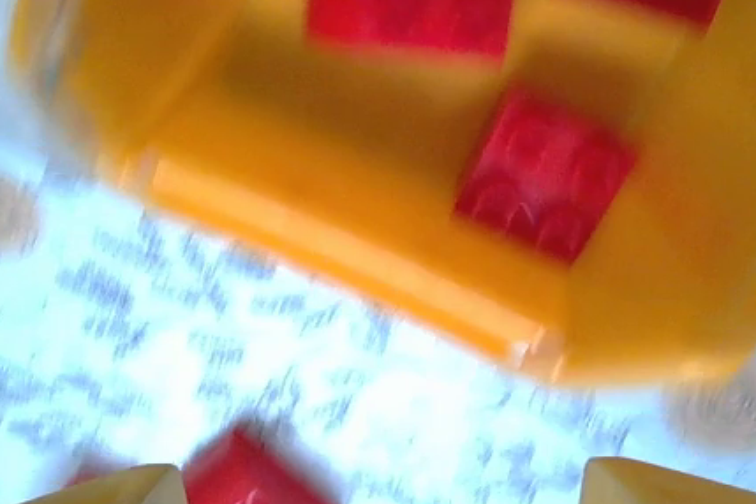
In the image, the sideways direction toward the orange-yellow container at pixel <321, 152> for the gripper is left.
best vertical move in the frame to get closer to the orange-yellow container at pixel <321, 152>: up
